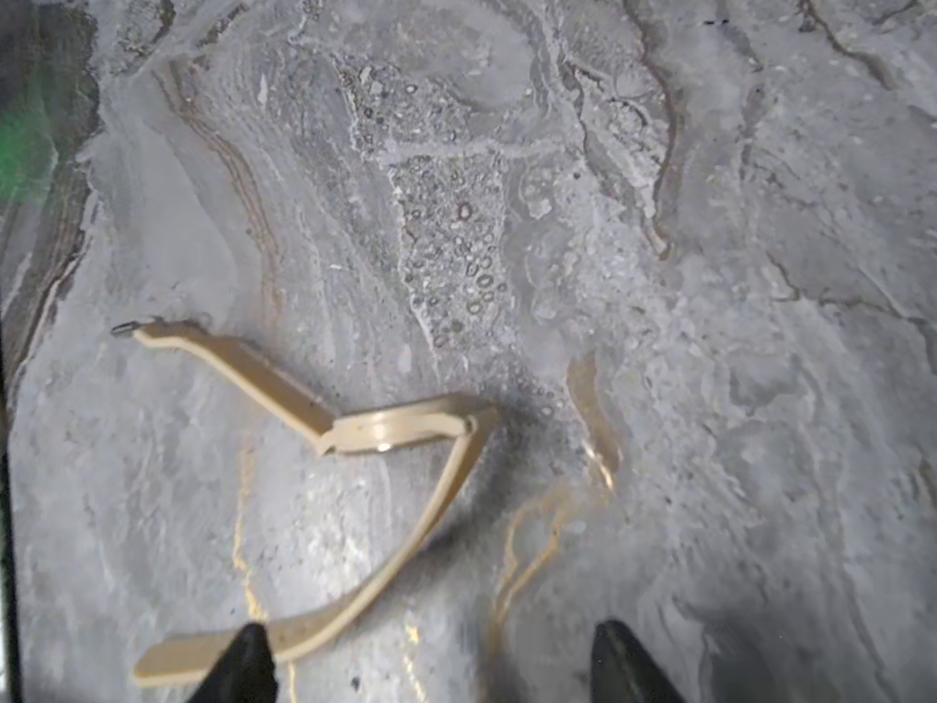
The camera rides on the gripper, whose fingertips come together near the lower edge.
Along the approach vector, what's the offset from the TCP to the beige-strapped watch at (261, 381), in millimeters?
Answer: 79
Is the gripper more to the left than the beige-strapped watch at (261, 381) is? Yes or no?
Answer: no
